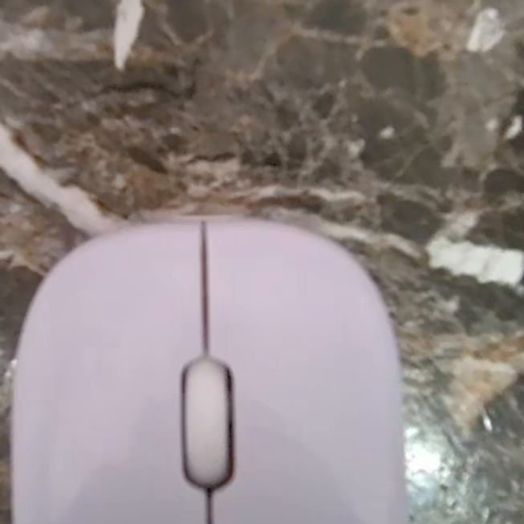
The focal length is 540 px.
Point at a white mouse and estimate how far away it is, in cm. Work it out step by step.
Location: (212, 490)
Edge pixels: (13, 483), (404, 483)
Size in pixels = 404 − 13 = 391 px
True size ≈ 5.6 cm
Depth = focal length × true size ÷ size in pixels = 540 × 5.6 ÷ 391 = 7.7 cm
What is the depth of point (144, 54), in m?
0.08
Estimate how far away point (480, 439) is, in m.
0.10
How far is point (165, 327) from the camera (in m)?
0.08
